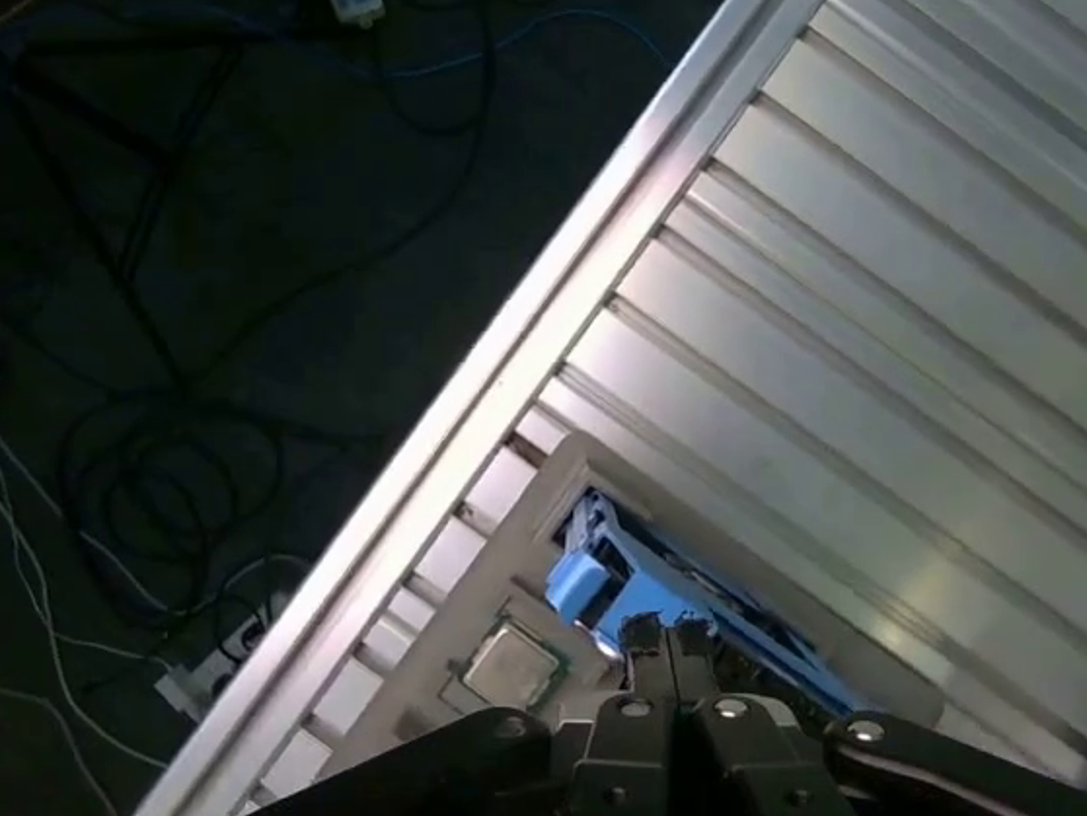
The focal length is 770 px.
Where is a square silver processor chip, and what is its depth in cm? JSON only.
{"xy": [511, 672], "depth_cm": 33.3}
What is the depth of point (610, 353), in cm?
35.8
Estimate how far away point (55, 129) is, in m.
1.13
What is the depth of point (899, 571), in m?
0.36
